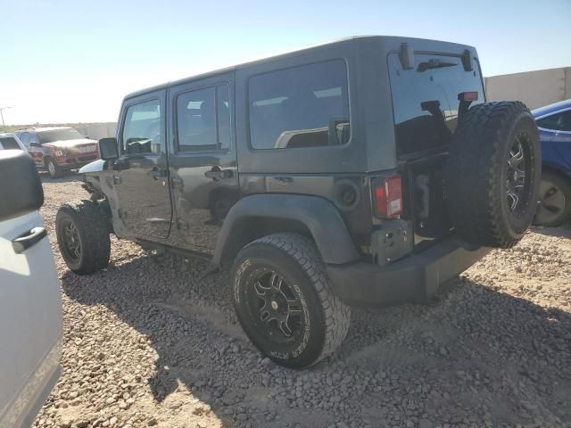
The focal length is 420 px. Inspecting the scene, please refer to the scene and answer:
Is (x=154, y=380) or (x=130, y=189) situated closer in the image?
(x=154, y=380)

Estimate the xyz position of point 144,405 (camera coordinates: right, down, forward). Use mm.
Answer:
(-835, 1137, 2469)

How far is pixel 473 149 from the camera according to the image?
7.74 ft

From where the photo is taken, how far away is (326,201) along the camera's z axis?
95.4 inches

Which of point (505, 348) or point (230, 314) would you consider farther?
point (230, 314)

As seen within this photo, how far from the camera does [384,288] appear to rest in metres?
2.27

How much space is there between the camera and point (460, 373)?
8.30 ft

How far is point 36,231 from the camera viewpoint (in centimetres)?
179

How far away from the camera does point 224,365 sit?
9.25 ft

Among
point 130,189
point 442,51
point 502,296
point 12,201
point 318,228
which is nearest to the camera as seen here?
point 12,201

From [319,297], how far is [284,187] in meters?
0.72

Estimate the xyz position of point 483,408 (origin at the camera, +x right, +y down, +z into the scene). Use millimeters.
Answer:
(1063, 1049, 2236)

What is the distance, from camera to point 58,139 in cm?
1544

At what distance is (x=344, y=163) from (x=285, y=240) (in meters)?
0.61

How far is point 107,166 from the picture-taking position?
4.43 meters

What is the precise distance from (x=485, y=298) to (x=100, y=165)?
13.4 feet

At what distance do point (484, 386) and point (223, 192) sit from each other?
2.10 metres

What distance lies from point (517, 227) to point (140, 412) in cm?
251

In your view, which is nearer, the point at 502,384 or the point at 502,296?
the point at 502,384

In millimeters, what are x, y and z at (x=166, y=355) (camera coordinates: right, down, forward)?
(-857, 1018, 2992)

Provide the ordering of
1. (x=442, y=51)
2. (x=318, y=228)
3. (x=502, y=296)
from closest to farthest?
(x=318, y=228), (x=442, y=51), (x=502, y=296)

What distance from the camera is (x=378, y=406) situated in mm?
2326

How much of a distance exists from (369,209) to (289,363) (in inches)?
44.3
